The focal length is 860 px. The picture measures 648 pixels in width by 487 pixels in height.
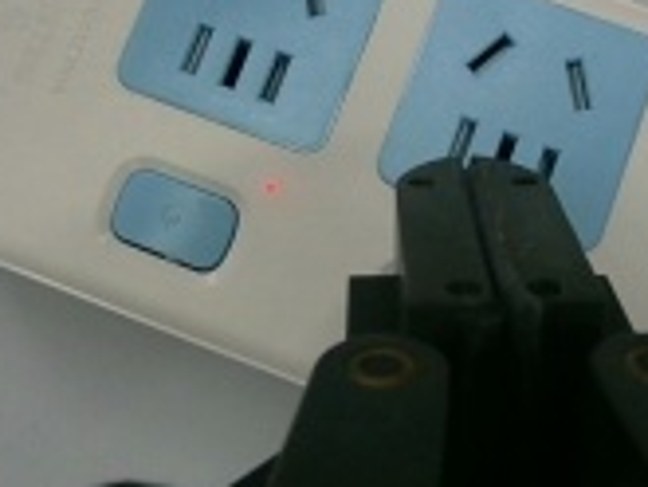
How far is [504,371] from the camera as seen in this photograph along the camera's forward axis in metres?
0.08

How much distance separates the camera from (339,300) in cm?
12.4

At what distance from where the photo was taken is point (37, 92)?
0.13m

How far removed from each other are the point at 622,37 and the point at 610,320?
0.06 m

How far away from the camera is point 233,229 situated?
0.13 metres

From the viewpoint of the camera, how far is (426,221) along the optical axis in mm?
89

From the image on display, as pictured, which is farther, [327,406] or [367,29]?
[367,29]

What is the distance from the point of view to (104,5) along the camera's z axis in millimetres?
131

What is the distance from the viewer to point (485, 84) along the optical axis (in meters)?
0.12

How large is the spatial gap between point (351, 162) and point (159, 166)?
0.094ft

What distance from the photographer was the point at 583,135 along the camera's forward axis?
120 mm

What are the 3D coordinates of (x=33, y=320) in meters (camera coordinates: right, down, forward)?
(-0.052, 0.013, 0.160)

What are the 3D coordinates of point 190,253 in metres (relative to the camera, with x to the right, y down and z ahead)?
(-0.019, 0.001, 0.127)

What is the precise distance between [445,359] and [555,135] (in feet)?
0.18

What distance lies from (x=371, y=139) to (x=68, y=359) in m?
0.07

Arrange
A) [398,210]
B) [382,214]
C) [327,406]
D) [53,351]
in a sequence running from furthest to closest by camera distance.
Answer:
[53,351]
[382,214]
[398,210]
[327,406]

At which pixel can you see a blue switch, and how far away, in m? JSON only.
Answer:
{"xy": [174, 217], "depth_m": 0.127}

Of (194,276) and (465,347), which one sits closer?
(465,347)
